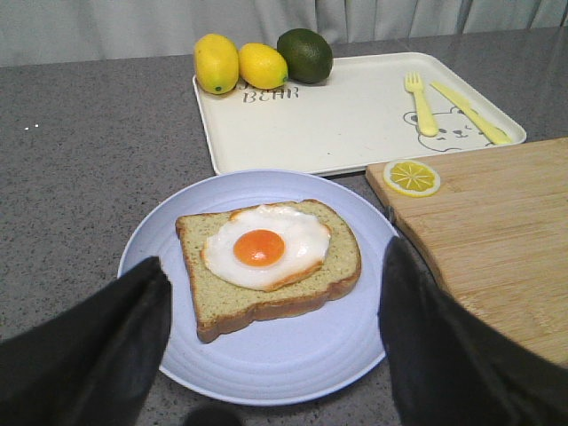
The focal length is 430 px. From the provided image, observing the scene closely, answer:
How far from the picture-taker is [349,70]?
0.667 m

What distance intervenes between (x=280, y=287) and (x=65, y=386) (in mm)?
261

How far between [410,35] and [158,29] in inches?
17.24

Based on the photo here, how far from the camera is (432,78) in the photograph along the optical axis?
2.139 feet

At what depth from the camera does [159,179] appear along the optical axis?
1.498 feet

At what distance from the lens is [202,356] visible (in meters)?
0.304

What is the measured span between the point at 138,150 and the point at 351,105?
0.920 feet

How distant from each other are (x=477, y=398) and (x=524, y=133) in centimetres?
52.5

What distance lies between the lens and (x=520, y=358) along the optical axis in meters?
0.072

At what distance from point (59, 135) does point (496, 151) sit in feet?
1.641

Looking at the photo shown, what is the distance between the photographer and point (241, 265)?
13.00 inches

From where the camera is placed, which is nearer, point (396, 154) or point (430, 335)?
point (430, 335)

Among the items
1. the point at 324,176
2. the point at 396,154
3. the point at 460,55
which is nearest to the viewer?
the point at 324,176

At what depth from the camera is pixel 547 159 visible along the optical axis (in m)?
0.478

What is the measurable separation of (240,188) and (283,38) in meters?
0.287

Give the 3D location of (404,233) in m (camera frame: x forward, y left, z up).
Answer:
(0.403, -0.110, -0.037)

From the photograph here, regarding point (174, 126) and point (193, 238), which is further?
point (174, 126)

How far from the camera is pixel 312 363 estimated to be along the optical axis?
0.305m

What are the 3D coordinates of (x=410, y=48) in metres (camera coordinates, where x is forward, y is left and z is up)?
(0.749, -0.215, 0.248)

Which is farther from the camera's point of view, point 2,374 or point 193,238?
point 193,238

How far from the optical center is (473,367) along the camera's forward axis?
0.241 feet

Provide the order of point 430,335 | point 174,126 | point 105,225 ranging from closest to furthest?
point 430,335
point 105,225
point 174,126

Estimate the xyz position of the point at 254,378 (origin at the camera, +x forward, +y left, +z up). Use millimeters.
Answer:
(294, 20, -125)
